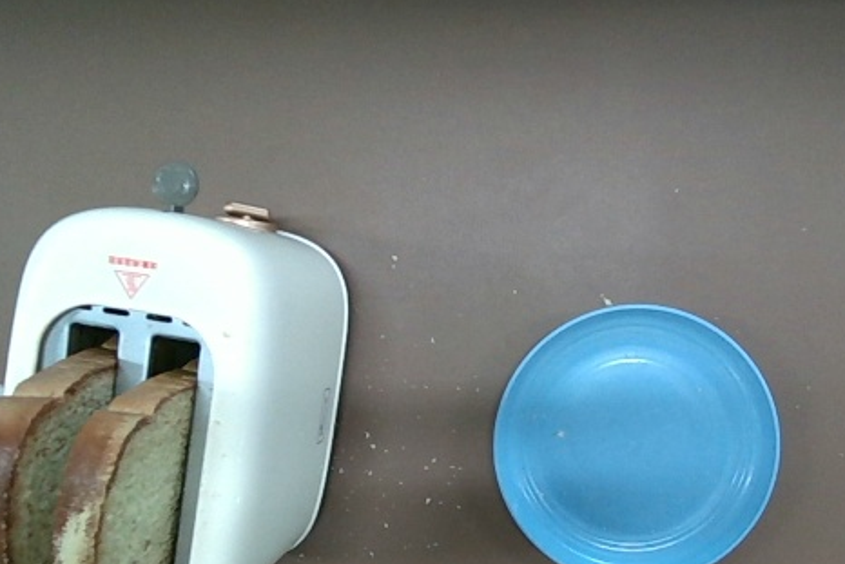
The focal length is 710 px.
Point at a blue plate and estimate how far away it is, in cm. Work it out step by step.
Location: (635, 445)
Edge pixels: (494, 446), (782, 446)
Apparent span = 782 − 494 = 288 px
Real span ≈ 20.0 cm
Depth = focal length × real span ÷ apparent span = 710 × 20.0 ÷ 288 = 49.3 cm
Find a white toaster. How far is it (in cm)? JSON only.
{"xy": [262, 392], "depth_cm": 36.0}
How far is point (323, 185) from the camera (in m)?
0.500
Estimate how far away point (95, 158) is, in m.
0.499
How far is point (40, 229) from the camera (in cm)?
50.2
